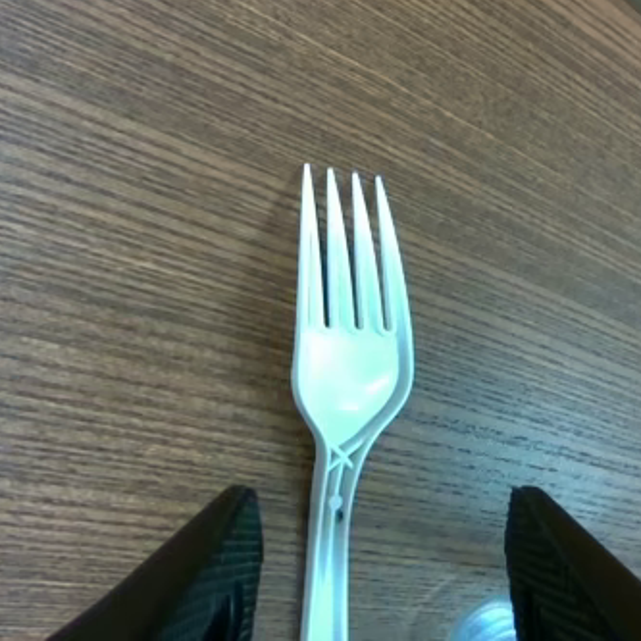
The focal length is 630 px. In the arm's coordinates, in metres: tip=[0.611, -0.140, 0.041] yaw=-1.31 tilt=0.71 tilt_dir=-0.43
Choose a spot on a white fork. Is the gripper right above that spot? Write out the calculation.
White fork: at (353, 378)
Where the gripper would land: (280, 461)
Offset right in the image ≈ 0.011 m
Offset up in the image ≈ 0.019 m
Image right, in the arm's axes = (cos(yaw), sin(yaw)) = (cos(-1.31), sin(-1.31)) = (0.258, -0.966)
Image up, in the arm's axes = (-sin(yaw), cos(yaw)) = (0.966, 0.258)
Move = offset right × image right + offset up × image up = 0.011 × (0.258, -0.966) + 0.019 × (0.966, 0.258) = (0.021, -0.006) m
Goal = tip + move = (0.611, -0.140) + (0.021, -0.006) = (0.632, -0.146) m
Length of the move = √(0.021² + (-0.006)²) = 0.022 m
Lined up (within 0.02 m)? 0.022 ≥ 0.02, so no
